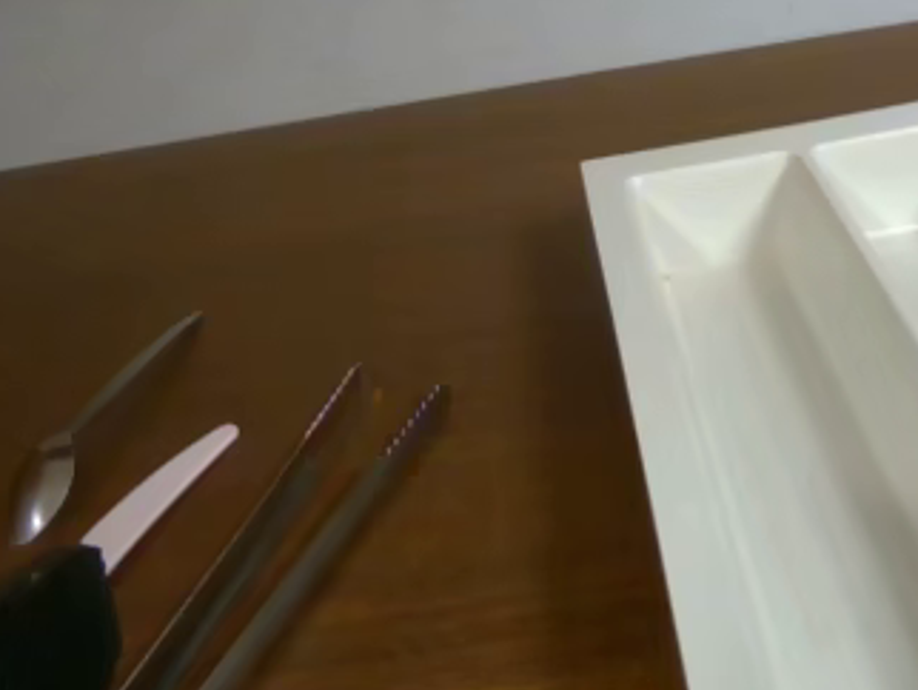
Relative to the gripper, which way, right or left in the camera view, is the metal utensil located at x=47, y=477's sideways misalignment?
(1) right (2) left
2
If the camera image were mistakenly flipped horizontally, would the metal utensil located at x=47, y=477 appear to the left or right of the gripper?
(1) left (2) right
2
